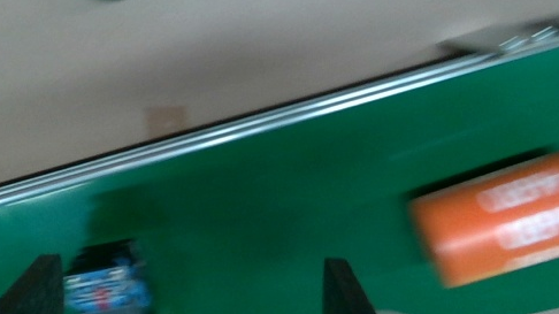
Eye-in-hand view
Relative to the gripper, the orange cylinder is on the right.
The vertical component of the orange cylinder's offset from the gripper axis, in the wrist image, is 0.1 cm up.
